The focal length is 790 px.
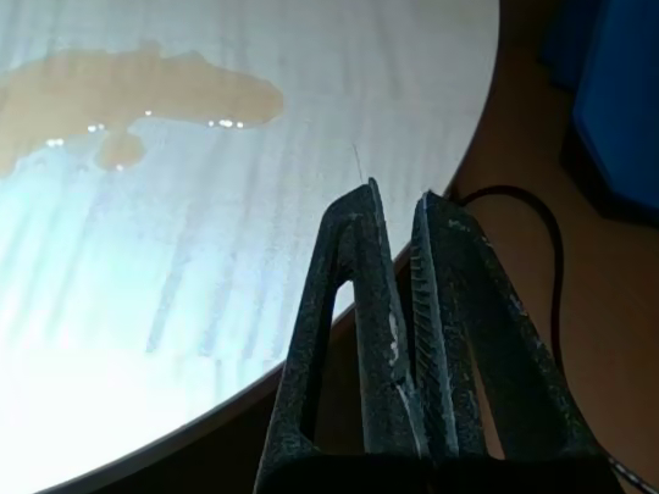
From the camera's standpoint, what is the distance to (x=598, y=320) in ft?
2.092

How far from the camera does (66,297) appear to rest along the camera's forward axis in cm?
29.8

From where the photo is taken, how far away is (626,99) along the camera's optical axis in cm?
63.8

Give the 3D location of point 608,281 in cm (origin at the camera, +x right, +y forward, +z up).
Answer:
(23.5, 65.7, -2.9)

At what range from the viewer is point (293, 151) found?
1.108 ft

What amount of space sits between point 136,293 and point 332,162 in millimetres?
99

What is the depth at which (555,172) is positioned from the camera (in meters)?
0.711

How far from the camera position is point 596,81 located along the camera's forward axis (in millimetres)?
636

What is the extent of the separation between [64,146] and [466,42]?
192 mm

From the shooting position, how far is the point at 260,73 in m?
0.360

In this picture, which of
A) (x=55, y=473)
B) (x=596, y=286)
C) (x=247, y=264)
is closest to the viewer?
(x=55, y=473)

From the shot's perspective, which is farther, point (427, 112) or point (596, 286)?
point (596, 286)

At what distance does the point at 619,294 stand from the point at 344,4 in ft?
1.273

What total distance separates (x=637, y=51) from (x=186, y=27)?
1.365 ft

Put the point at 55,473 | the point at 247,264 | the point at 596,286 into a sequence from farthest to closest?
1. the point at 596,286
2. the point at 247,264
3. the point at 55,473

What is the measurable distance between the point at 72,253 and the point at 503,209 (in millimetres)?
460

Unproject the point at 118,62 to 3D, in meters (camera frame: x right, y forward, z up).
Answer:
(-0.097, 0.360, 0.085)

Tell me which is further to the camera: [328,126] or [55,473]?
[328,126]

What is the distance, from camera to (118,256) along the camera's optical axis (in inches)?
12.17

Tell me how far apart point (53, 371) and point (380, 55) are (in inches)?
7.97

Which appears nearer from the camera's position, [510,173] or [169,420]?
[169,420]

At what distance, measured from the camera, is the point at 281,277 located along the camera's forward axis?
1.010 feet

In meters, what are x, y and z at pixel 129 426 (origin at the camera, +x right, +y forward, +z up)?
(-0.070, 0.273, -0.062)
